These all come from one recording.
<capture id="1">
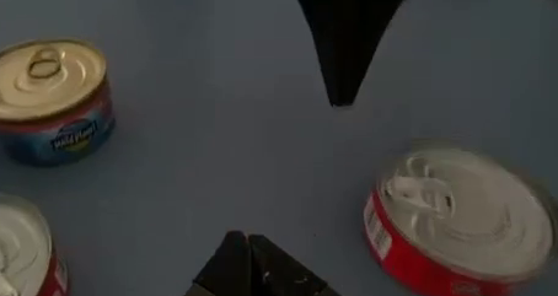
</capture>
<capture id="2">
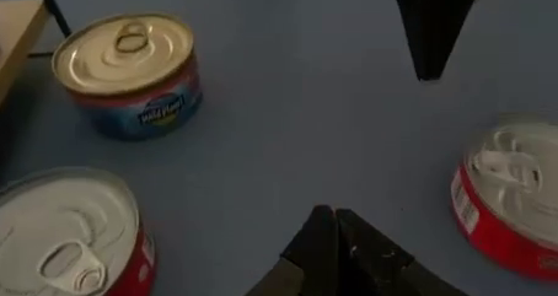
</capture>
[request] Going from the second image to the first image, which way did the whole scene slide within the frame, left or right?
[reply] Left
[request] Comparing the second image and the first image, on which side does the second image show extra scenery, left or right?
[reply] Left
